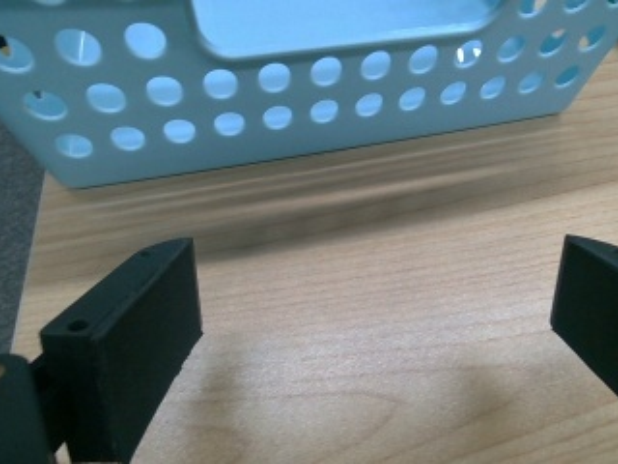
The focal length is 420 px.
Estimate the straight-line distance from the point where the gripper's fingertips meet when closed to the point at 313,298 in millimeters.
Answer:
24

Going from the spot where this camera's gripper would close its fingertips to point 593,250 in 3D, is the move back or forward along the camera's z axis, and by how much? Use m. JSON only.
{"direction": "back", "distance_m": 0.034}

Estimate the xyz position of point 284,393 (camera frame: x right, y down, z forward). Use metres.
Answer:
(-0.006, 0.043, 0.113)

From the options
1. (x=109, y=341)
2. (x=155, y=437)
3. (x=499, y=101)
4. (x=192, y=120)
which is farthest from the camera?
(x=499, y=101)

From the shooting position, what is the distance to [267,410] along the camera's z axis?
4.36 inches

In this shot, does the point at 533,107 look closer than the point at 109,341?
No

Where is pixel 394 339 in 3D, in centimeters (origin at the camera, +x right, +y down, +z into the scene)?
(2.5, 3.1, 12.0)

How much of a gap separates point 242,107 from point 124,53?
3.4cm

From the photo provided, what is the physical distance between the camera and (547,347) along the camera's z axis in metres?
0.118

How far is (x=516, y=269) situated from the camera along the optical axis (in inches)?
5.17

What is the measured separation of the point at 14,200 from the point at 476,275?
101.6 centimetres

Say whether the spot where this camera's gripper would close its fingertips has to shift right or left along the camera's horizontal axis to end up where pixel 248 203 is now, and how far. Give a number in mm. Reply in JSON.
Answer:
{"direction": "left", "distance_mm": 37}

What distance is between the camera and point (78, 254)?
0.136m

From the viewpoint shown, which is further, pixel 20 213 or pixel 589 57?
pixel 20 213

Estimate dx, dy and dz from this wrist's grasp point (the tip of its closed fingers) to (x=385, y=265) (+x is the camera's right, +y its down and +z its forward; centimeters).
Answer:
(0.8, 0.3, 2.0)

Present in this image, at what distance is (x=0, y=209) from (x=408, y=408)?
101.8cm

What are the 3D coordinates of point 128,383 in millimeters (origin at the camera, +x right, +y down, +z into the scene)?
(-28, 24, 67)

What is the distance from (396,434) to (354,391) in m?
0.015

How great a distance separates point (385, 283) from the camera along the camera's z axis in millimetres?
130

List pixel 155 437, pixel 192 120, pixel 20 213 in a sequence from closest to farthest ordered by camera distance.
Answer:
pixel 155 437 → pixel 192 120 → pixel 20 213

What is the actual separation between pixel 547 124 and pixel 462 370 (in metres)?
0.111

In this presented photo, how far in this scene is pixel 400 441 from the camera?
0.348 ft

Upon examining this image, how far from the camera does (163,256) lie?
8.3 cm

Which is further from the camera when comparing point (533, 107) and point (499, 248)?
point (533, 107)

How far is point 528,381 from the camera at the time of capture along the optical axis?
11.3 cm

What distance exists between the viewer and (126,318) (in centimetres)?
6.6
